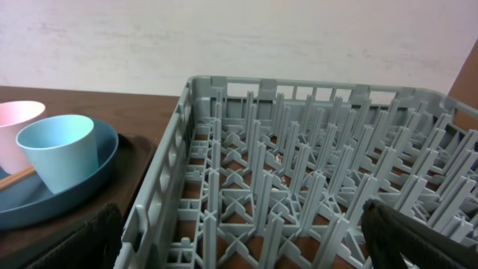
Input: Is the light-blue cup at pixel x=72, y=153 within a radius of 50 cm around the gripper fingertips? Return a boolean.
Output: True
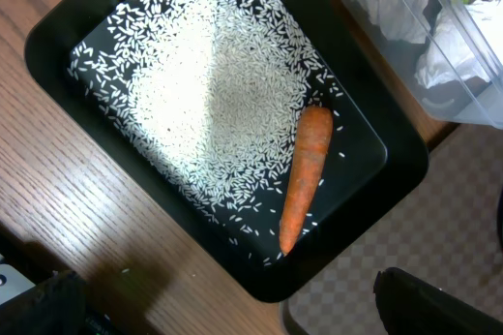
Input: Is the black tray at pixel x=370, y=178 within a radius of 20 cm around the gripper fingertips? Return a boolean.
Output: False
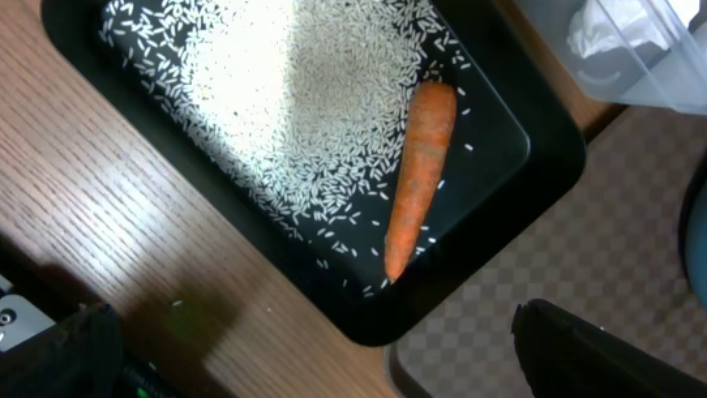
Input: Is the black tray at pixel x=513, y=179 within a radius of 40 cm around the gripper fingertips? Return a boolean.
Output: True
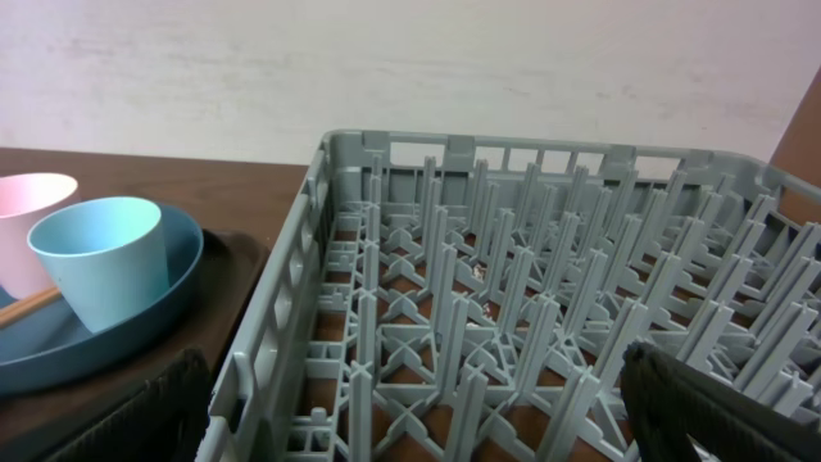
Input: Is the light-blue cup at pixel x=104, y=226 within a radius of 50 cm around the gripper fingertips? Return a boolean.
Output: True
